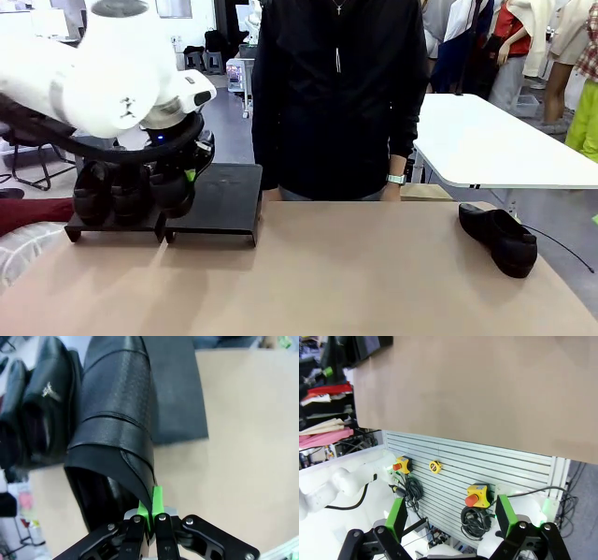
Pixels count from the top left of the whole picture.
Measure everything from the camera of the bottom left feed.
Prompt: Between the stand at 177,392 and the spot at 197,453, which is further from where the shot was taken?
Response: spot at 197,453

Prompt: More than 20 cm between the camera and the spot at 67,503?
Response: yep

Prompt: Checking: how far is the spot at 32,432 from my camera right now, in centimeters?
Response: 25.5

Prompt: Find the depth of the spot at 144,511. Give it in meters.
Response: 0.115

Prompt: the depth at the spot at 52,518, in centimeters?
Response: 41.1

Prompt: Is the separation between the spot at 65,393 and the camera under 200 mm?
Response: nope

